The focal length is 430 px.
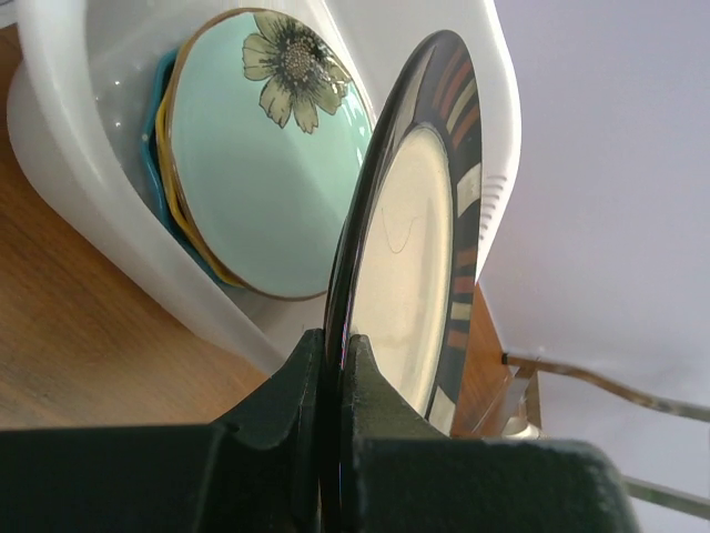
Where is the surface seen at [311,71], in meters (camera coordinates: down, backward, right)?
(-0.151, -0.328, -0.039)

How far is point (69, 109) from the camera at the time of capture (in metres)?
0.117

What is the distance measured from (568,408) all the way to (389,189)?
0.847m

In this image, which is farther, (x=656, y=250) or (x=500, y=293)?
(x=500, y=293)

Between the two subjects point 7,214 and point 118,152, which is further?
point 118,152

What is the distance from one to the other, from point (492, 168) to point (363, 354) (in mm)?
312

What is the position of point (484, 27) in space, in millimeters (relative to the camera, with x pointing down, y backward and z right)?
(-203, -358, 102)

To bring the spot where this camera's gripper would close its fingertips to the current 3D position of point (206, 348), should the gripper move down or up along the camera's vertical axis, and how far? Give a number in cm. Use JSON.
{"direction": "down", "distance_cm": 3.3}

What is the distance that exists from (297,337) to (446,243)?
0.148 metres

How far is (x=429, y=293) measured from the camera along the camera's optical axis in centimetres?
24.2

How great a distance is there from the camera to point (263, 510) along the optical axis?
0.164 feet

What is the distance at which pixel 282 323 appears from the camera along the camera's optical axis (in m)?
0.346

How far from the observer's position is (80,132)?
0.119m

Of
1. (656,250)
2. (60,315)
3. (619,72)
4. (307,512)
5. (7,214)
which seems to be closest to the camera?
(307,512)

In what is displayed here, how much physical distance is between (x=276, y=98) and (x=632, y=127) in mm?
367

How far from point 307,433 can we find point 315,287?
0.841ft

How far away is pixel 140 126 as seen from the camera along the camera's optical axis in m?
0.272

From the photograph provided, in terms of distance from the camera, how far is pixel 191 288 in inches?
6.18

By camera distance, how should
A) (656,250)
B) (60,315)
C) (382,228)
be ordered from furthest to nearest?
(656,250)
(60,315)
(382,228)

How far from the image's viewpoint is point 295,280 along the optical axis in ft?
1.016

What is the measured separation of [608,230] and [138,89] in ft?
1.745

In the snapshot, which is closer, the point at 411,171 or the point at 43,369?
the point at 411,171

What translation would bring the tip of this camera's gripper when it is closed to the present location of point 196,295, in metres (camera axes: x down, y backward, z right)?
(-0.015, -0.011, -0.053)

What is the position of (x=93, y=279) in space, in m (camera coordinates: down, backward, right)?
(0.005, -0.255, -0.160)

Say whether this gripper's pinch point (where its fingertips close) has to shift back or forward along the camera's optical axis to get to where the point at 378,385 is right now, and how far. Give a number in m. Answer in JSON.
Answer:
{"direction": "back", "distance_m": 0.051}

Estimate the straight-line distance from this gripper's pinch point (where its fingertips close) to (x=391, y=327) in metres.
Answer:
0.059

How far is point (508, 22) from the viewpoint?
16.77 inches
